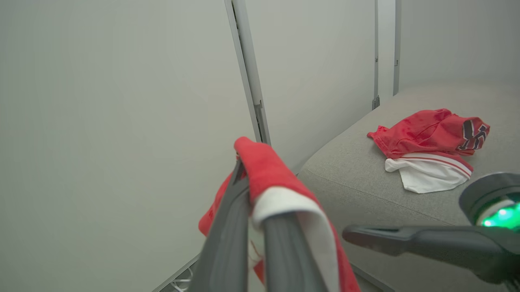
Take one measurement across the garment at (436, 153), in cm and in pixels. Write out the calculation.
Real span ≈ 17.7 cm
Endpoints: (420, 110), (449, 189)
Span in the image = √((449 − 420)² + (189 − 110)²) = 84 px
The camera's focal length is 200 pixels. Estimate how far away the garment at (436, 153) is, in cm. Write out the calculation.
Distance from the camera = focal length × real span / span in the image = 200 × 17.7 / 84 = 42.1 cm
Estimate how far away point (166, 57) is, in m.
0.52
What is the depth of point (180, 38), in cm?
53.2
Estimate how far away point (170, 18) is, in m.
0.50
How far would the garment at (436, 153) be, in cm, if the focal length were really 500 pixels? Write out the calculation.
Distance from the camera = focal length × real span / span in the image = 500 × 17.7 / 84 = 105.4 cm
